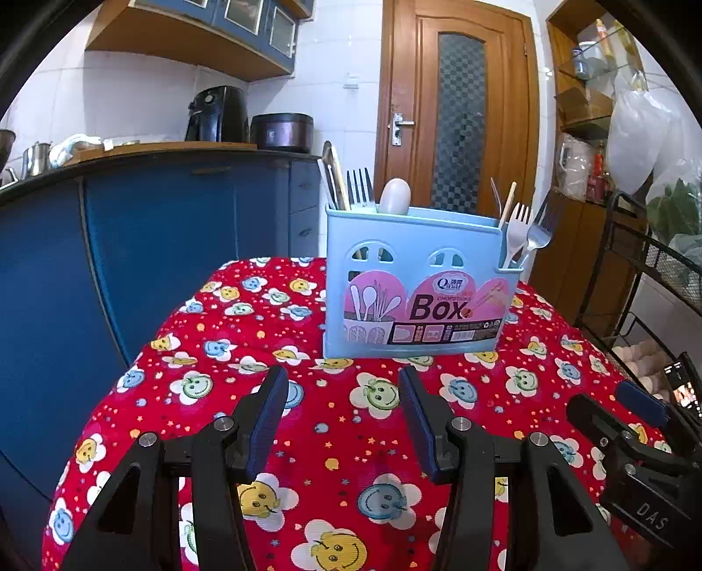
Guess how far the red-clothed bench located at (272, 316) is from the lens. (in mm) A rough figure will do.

I'd say 314 mm.

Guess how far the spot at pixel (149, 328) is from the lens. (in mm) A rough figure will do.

I'd say 487 mm.

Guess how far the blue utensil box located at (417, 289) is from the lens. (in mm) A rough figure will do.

I'd say 212 mm.

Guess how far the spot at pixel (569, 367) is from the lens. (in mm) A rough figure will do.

I'd say 221 mm.

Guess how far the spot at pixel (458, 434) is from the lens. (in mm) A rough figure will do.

I'd say 70 mm.

